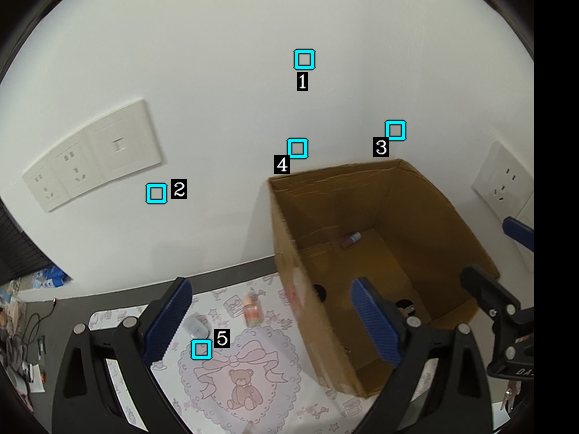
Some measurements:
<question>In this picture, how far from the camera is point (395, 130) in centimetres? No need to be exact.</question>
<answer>27</answer>
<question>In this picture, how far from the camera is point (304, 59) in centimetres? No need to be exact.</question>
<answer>17</answer>
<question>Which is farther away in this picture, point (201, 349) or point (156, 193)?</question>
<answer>point (201, 349)</answer>
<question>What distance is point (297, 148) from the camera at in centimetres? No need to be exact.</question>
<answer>26</answer>
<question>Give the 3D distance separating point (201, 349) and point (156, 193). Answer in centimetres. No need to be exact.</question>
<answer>29</answer>
